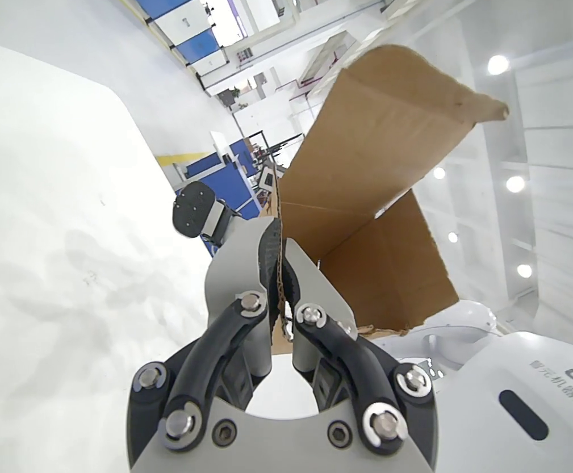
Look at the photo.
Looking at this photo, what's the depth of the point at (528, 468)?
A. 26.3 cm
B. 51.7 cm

A.

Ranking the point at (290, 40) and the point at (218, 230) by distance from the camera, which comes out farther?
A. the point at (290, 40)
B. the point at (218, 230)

A.

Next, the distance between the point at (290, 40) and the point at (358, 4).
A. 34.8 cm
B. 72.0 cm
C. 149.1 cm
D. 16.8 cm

C.

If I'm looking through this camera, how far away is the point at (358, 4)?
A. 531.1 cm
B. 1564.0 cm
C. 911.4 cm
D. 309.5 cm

A.

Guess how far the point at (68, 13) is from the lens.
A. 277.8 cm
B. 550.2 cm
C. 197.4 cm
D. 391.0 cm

C.

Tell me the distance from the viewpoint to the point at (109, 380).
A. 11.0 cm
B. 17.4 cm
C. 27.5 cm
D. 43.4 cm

C.

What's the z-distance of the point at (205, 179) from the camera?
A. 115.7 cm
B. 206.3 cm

A.

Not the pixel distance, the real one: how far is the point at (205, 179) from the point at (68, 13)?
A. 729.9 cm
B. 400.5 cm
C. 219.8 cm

C.

